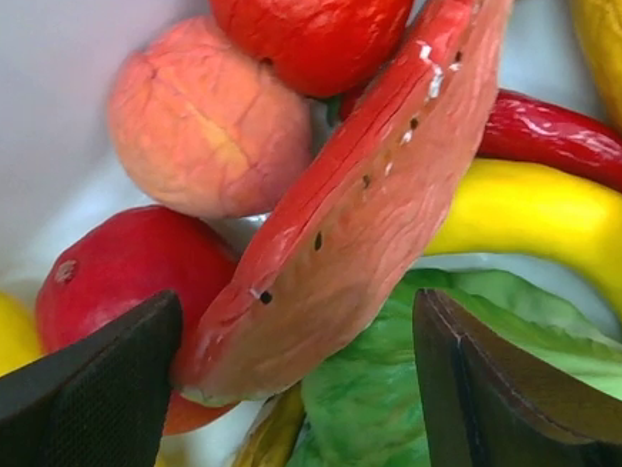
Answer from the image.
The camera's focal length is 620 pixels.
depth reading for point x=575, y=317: 212 millimetres.
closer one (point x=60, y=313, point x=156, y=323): Point x=156, y=323.
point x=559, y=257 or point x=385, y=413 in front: Point x=385, y=413.
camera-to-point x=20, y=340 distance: 212 millimetres.
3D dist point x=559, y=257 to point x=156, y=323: 141 millimetres.
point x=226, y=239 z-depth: 209 millimetres.
